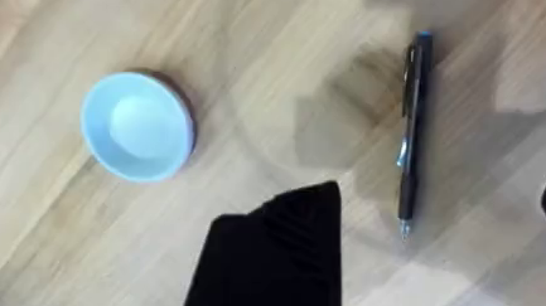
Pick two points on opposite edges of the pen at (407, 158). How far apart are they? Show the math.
Actual size ~ 14.0 cm
Opposite edges: (400, 229), (421, 31)
Size in the image = sqrt((421 - 400)**2 + (229 - 31)**2) = 199 px
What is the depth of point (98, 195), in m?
0.359
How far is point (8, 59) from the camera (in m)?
0.335
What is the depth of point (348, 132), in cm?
32.1
